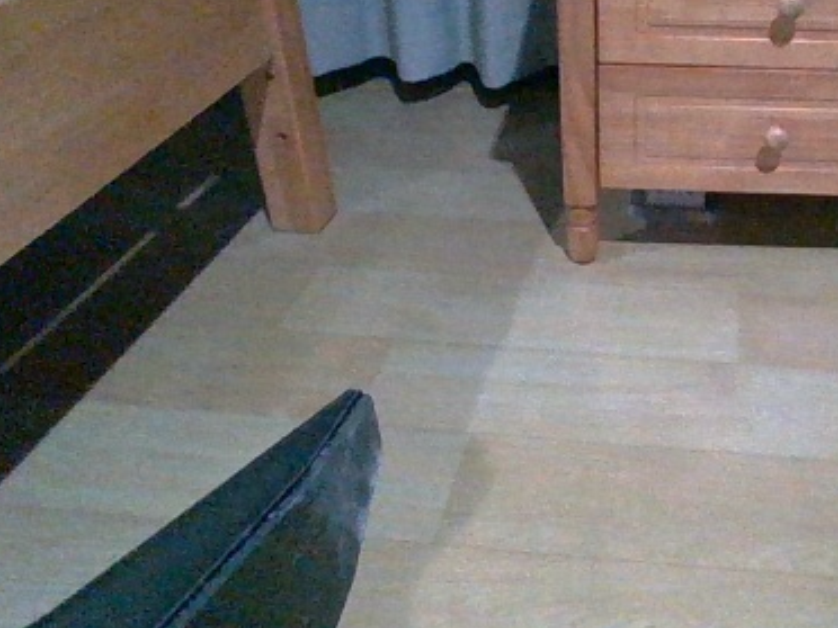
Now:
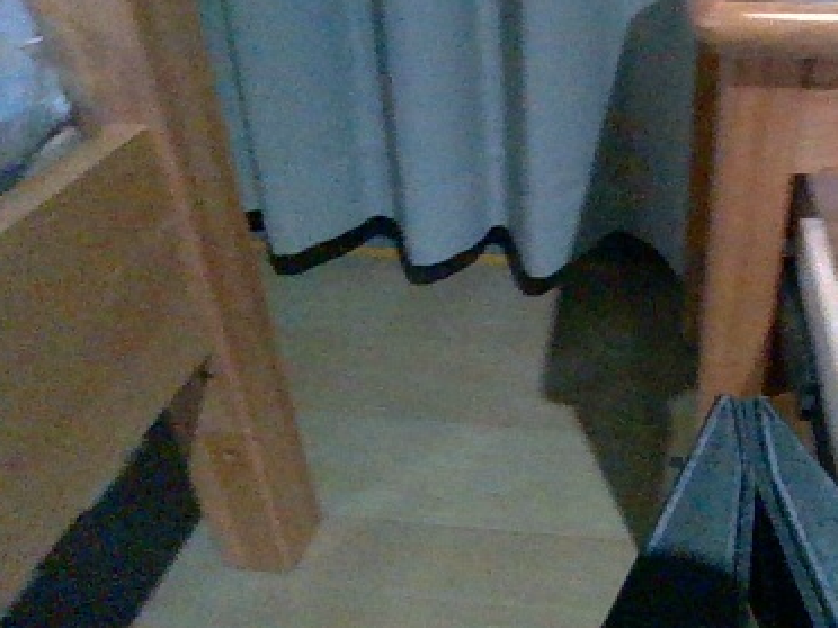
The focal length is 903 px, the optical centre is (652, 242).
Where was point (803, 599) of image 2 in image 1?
on the gripper
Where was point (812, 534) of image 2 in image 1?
on the gripper
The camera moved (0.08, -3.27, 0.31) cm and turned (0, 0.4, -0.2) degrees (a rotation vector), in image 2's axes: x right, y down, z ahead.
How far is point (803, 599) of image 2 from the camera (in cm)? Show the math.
Match in image 1: it moves with the camera, so can't triangulate
Depth ≈ 7.2 cm
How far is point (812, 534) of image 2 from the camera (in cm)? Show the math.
Match in image 1: it moves with the camera, so can't triangulate
Depth ≈ 7.7 cm
